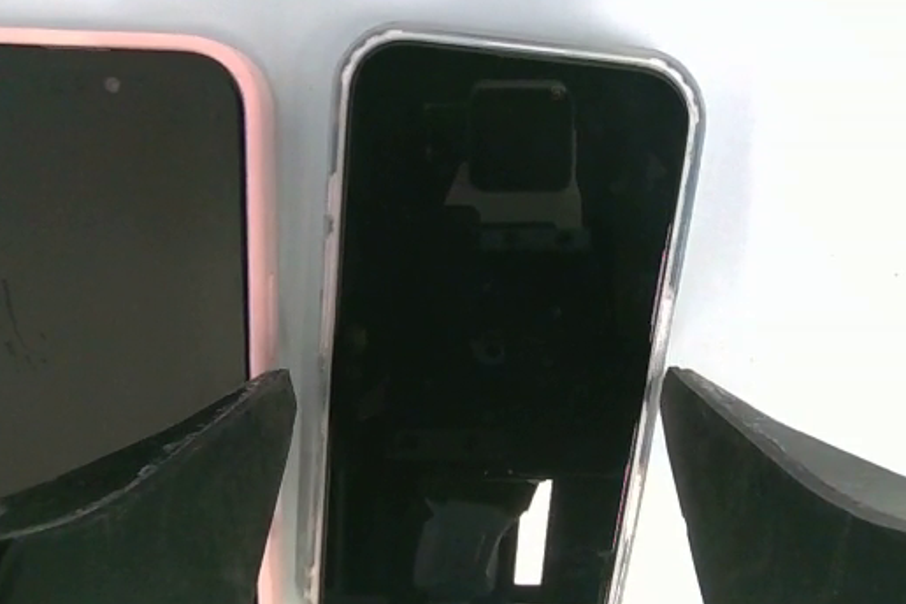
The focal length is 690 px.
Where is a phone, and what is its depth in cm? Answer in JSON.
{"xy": [513, 181], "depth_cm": 13.9}
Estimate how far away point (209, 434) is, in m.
0.110
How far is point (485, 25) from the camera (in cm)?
13.7
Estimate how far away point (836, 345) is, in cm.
15.3
